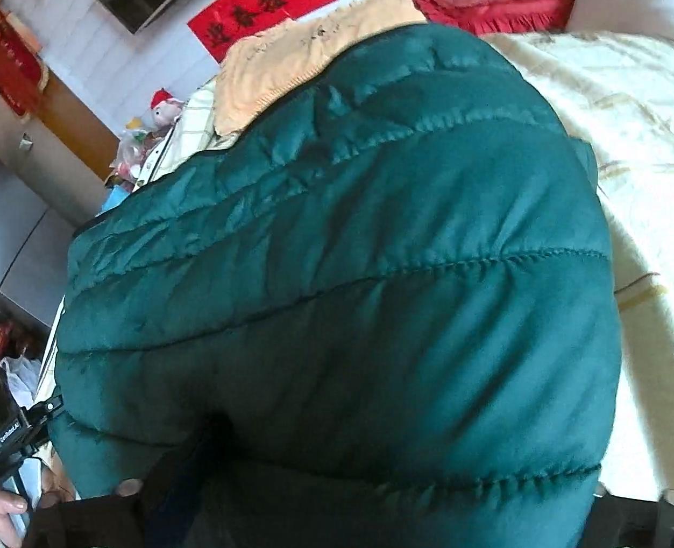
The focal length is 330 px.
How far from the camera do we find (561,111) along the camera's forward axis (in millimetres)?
198

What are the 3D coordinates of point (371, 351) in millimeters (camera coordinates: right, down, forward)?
(8, 17, 73)

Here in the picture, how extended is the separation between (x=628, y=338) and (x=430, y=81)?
5.14 inches

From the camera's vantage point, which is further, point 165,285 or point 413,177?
point 165,285

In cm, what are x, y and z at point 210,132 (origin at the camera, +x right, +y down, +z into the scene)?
(-39.4, -45.6, 92.4)

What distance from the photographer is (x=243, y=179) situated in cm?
16.3

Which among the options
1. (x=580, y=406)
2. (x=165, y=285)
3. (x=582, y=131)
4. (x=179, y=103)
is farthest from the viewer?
(x=179, y=103)

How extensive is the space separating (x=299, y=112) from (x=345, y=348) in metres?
0.13

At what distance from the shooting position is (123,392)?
0.12 metres

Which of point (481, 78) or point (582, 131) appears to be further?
point (582, 131)

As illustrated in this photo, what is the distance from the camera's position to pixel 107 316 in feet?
0.48

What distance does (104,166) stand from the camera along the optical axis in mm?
1411

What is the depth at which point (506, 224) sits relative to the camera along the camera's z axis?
7.0 cm

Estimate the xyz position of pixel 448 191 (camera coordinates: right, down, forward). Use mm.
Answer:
(28, -22, 80)

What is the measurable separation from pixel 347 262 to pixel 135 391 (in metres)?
0.11

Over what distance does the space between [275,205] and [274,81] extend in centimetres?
85.3

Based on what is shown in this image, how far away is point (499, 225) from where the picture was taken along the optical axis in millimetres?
71

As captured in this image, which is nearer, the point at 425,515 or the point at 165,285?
the point at 425,515

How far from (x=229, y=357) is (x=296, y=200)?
0.185 ft

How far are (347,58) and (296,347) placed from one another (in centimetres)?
13.7

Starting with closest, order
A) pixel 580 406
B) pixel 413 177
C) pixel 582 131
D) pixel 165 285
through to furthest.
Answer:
pixel 580 406, pixel 413 177, pixel 165 285, pixel 582 131

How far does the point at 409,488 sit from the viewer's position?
0.190 feet

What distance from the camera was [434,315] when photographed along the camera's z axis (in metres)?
0.07
